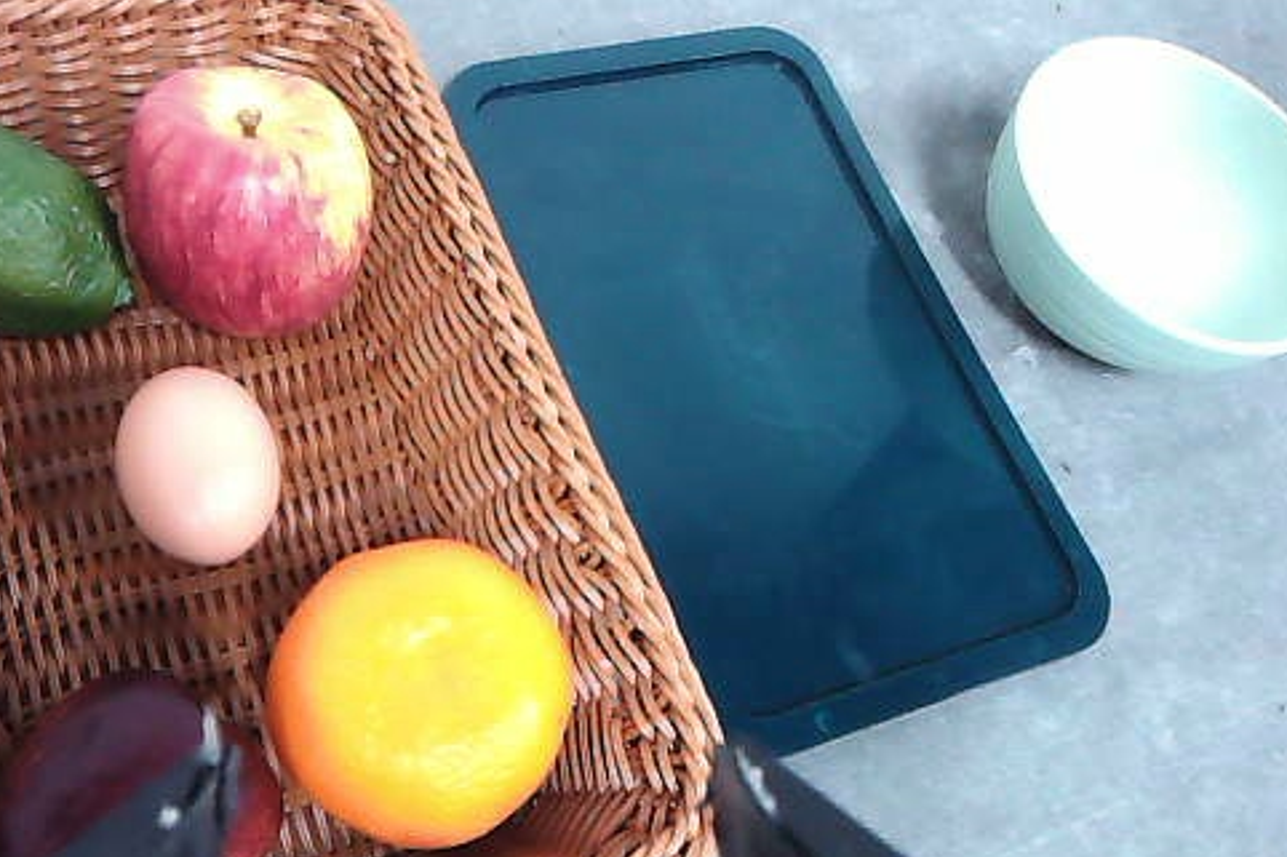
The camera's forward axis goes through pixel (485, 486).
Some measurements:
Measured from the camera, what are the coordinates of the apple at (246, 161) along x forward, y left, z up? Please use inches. (12.8, 2.5, 3.4)
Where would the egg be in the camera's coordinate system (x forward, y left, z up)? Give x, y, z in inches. (12.6, 3.0, 0.4)
